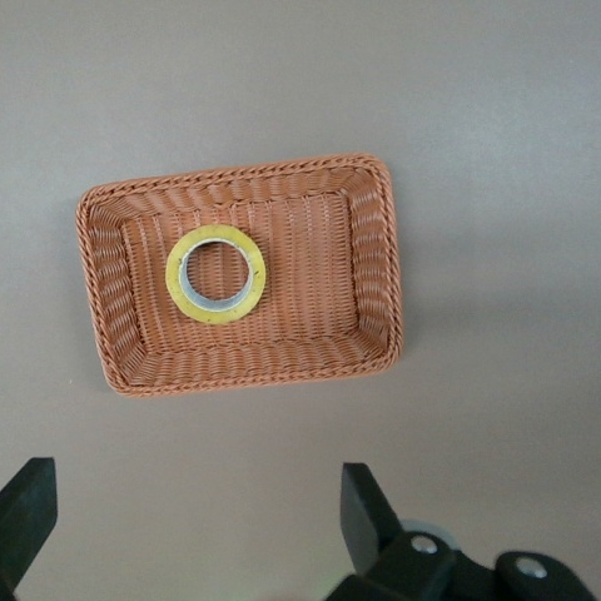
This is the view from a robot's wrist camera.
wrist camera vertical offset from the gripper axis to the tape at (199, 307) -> Up: 26 millimeters
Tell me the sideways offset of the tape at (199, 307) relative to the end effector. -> Left: 26 millimeters
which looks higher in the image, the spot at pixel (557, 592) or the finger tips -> The finger tips
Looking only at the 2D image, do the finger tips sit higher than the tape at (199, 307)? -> No
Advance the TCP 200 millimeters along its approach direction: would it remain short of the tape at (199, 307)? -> Yes
